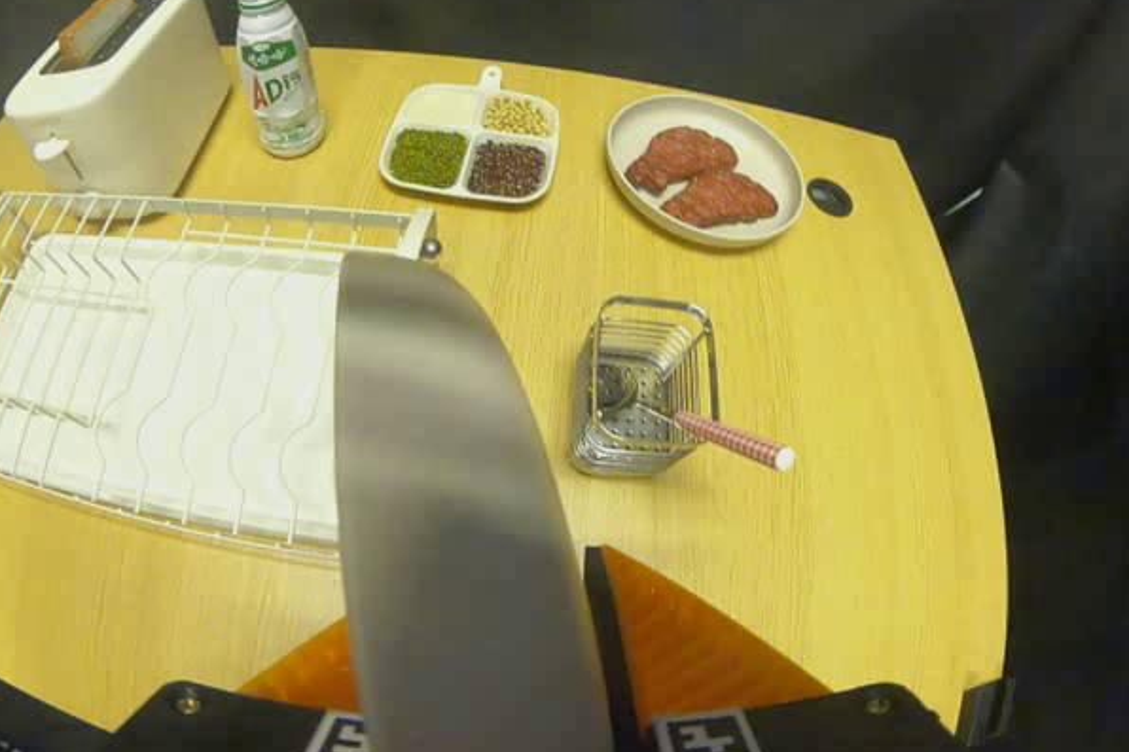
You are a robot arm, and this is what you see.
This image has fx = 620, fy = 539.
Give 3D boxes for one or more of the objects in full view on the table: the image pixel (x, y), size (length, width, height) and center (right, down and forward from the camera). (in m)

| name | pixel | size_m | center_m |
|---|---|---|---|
| wire mesh basket | [643, 362] | [0.158, 0.105, 0.075] | [0.058, 0.003, 0.425] |

